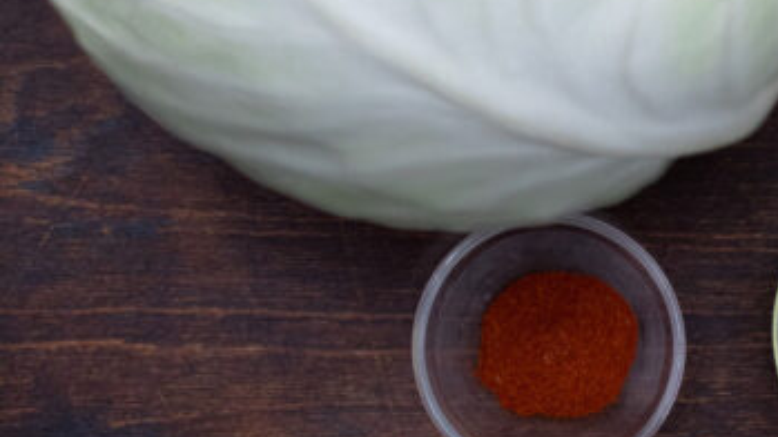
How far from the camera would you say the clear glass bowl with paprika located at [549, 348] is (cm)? 55.4 centimetres.
